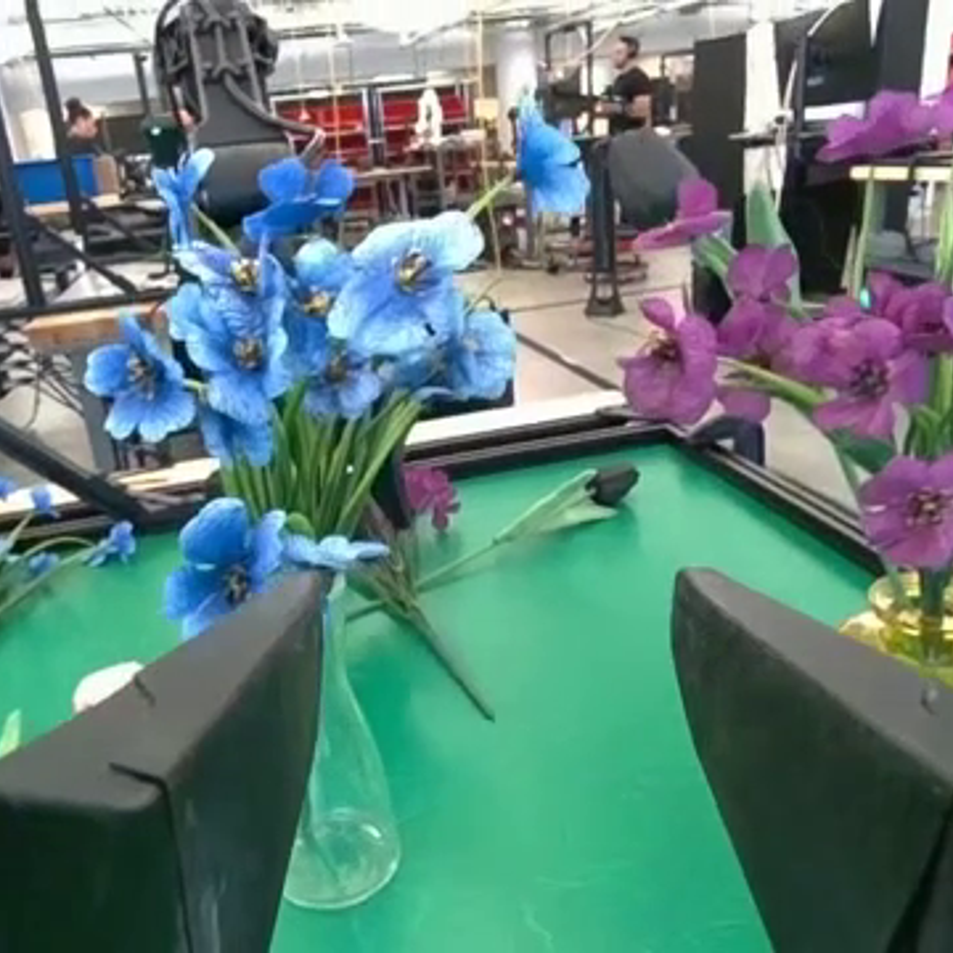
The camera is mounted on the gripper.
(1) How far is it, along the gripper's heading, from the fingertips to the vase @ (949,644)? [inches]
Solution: 7.9 in.
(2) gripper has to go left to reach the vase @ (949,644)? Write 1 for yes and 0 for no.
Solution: 0
